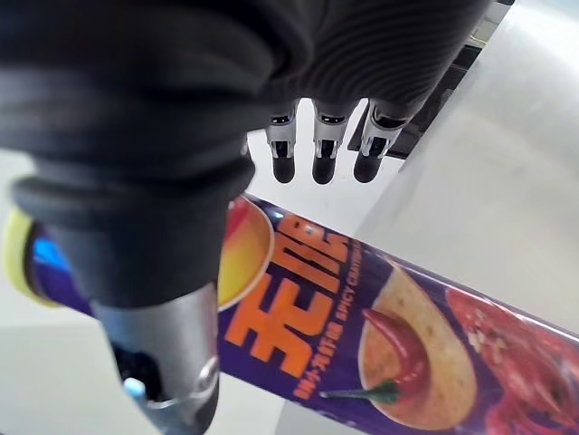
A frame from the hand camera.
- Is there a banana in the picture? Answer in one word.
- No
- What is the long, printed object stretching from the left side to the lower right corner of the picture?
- A purple snack canister
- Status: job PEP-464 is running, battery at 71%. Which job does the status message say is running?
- PEP-464
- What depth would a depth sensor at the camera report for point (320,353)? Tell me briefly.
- Along the camera's viewing axis, point (320,353) is 3.8 inches out.
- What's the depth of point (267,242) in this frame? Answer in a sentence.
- Seen from the camera, point (267,242) lies at a depth of 4.0 inches.
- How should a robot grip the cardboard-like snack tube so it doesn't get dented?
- Gently, around its middle
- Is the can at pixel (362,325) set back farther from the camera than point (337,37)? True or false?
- True
